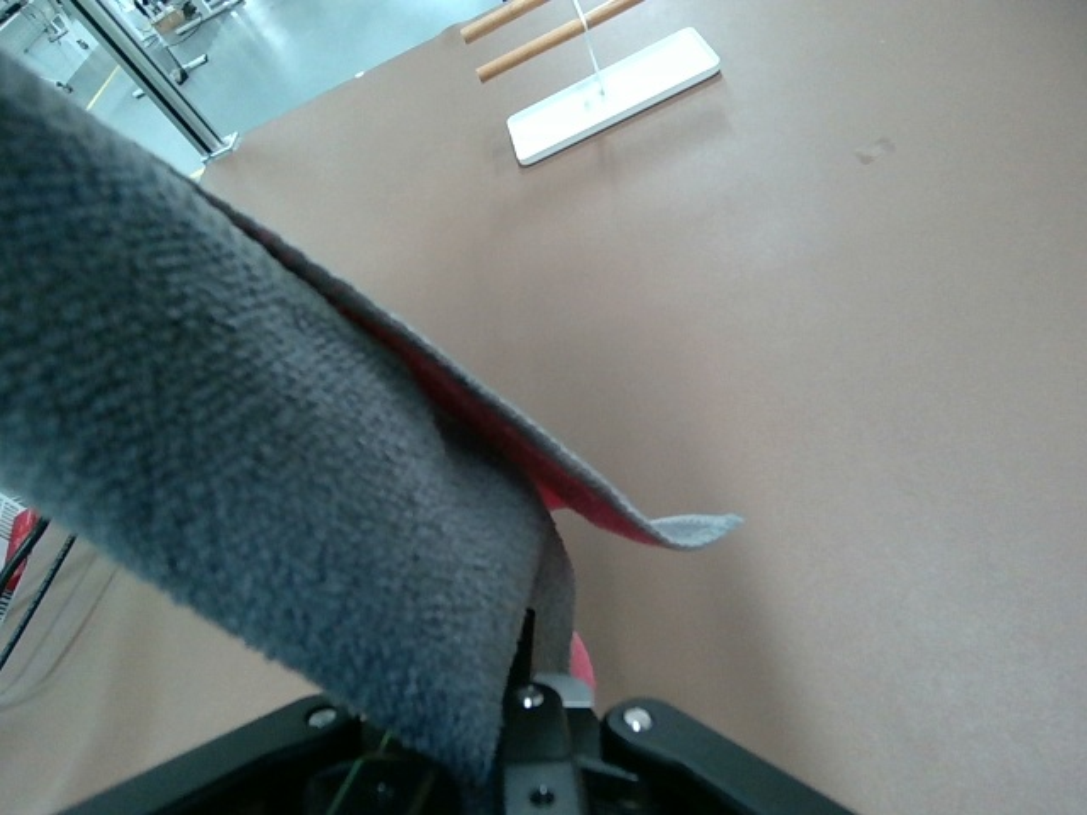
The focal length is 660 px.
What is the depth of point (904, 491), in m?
0.383
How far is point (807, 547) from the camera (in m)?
0.387
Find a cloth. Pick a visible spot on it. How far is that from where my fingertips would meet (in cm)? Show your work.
Where the fingertips would meet: at (504, 649), depth: about 16.4 cm
Cloth: at (257, 476), depth: about 9.1 cm
Ahead = object depth - fingertip depth = 9.1 - 16.4 = -7.3 cm
Right of the fingertips: about -2.9 cm
Down from the fingertips: about -5.1 cm
Total distance = sqrt(ahead^2 + right^2 + down^2) = sqrt((-7.3)^2 + (-2.9)^2 + (-5.1)^2) = 9.4 cm
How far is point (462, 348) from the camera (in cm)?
60.8
